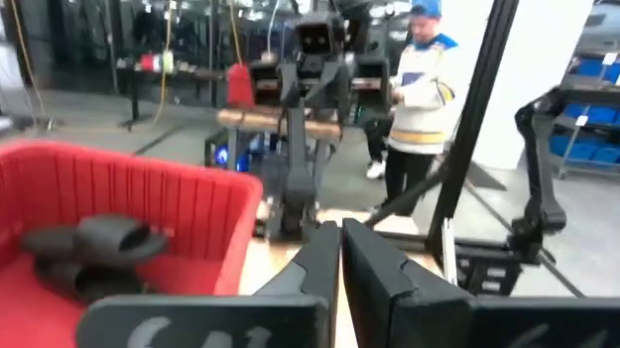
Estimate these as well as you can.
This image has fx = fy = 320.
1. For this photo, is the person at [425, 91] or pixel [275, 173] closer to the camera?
person at [425, 91]
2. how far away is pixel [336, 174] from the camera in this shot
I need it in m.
3.51
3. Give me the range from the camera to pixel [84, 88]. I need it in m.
4.80
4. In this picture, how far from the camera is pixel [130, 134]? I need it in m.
3.72
